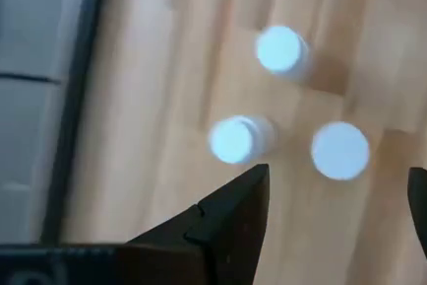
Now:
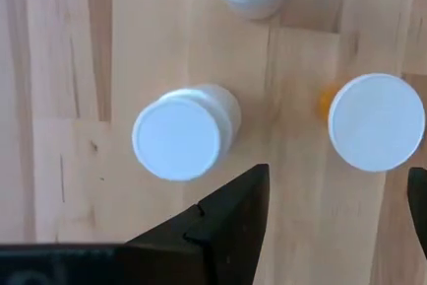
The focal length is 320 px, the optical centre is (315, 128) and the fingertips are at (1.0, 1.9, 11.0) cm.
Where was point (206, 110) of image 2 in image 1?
[247, 129]
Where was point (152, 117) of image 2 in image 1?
[222, 129]
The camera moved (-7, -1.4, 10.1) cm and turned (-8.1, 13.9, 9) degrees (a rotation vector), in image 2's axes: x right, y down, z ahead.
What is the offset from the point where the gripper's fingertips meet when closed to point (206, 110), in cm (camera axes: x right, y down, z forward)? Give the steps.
Same point in image 1: (247, 129)
Lens distortion: small
Without the rotation = (247, 129) rotated by (8.1, -13.9, -9) degrees = (156, 100)
Parallax in x = 156 − 206 = -50 px
Pixels from centre = 156 − 315 = -159 px
Depth = (focal length × move right − pixels from centre × move ahead) / parallax = (320 × (-7) − (-159) × 10.1) / (-50) = (-2240 − (-1605.9)) / (-50) = -634.1 / (-50) = 12.7 cm
Right of the camera = (x − centre x) × depth / focal length = (206 − 315) × 12.7 / 320 = -4.3 cm
Down from the camera = (y − centre y) × depth / focal length = (110 − 128) × 12.7 / 320 = -0.7 cm
From the fingertips = (right, down, depth) − fingertips = (-4.3, -0.7, 12.7) − (1.0, 1.9, 11.0) = (-5.3, -2.6, 1.7) cm
Between the fingers? no
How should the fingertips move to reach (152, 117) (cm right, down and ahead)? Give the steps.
Same point in image 1: (222, 129)
Lens distortion: small
Without the rotation = (222, 129) rotated by (8.1, -13.9, -9) degrees = (126, 104)
Parallax in x = 126 − 152 = -26 px
Pixels from centre = 126 − 315 = -189 px
Depth = (focal length × move right − pixels from centre × move ahead) / parallax = (320 × (-7) − (-189) × 10.1) / (-26) = (-2240 − (-1908.9)) / (-26) = -331.1 / (-26) = 12.7 cm
Right of the camera = (x − centre x) × depth / focal length = (152 − 315) × 12.7 / 320 = -6.5 cm
Down from the camera = (y − centre y) × depth / focal length = (117 − 128) × 12.7 / 320 = -0.4 cm
From the fingertips = (right, down, depth) − fingertips = (-6.5, -0.4, 12.7) − (1.0, 1.9, 11.0) = (-7.5, -2.3, 1.7) cm
Between the fingers? no
